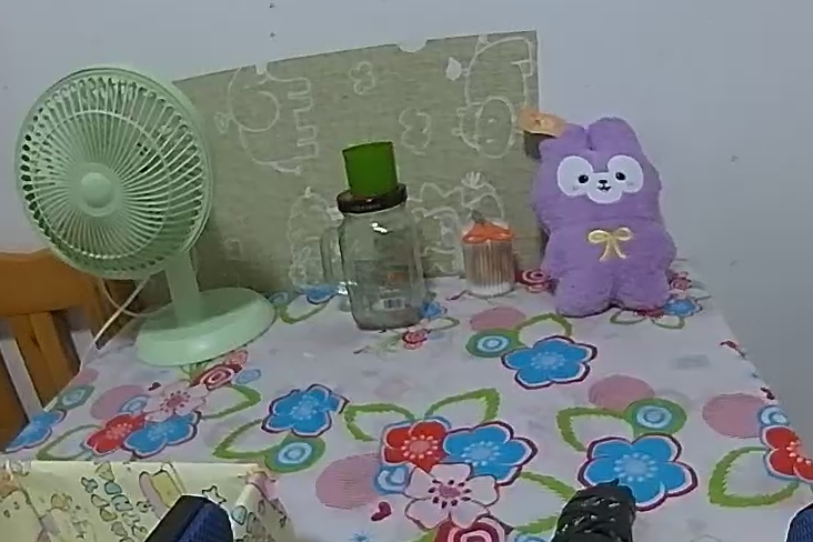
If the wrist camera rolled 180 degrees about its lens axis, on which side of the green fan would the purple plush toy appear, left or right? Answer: left
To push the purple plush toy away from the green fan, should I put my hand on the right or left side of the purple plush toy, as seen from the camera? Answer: left
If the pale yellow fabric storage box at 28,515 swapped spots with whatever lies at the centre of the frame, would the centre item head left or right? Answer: left
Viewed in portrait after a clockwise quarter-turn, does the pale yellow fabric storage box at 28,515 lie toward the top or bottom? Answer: top
